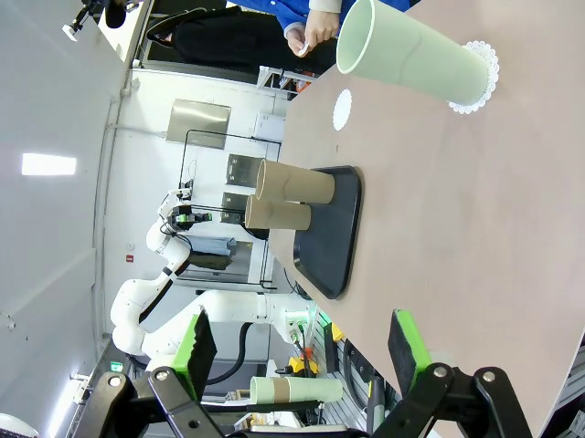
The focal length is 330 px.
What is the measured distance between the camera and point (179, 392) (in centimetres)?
8.8

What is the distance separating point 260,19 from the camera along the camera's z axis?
2070 millimetres

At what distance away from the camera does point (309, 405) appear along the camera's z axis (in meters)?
0.824

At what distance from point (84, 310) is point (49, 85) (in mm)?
2695

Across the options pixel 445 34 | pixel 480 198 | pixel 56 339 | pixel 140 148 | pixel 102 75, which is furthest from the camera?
pixel 140 148

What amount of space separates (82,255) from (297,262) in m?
3.523

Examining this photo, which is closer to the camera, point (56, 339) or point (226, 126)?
point (56, 339)

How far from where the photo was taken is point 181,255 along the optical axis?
1.220m

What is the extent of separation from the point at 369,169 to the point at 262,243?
407.9 centimetres

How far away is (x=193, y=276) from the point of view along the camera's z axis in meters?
4.377

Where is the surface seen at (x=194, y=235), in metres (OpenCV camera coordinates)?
(-1.336, 0.057, 4.280)

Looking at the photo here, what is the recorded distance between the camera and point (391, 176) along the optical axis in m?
0.498

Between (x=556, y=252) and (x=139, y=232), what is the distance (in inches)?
179.64

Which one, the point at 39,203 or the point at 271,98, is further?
the point at 271,98

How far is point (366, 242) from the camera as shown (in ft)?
1.833

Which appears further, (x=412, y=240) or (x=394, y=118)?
(x=394, y=118)

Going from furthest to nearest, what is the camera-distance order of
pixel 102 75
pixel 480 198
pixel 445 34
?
pixel 102 75, pixel 445 34, pixel 480 198

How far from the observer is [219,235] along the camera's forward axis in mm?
4447

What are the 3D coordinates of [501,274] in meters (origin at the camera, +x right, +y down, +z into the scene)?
(0.204, 0.042, 0.282)

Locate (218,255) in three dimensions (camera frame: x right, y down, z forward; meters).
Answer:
(-0.999, 0.309, 4.291)

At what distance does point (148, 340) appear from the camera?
1.012 metres

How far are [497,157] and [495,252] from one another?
99 millimetres

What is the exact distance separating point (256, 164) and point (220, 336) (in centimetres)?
248.0
